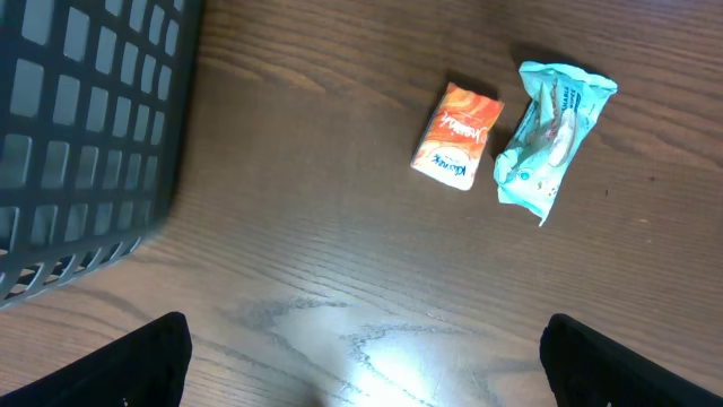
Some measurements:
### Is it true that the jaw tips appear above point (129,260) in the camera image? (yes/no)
no

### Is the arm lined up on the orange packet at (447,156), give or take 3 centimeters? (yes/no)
no

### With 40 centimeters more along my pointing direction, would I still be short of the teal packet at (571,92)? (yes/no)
no

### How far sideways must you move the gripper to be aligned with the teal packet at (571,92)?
15.3 centimeters right

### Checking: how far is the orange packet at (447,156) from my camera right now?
28.8 centimeters

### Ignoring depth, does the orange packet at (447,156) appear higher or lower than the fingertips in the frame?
higher

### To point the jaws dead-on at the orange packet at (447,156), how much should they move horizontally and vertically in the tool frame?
6.6 centimeters right and 2.1 centimeters down

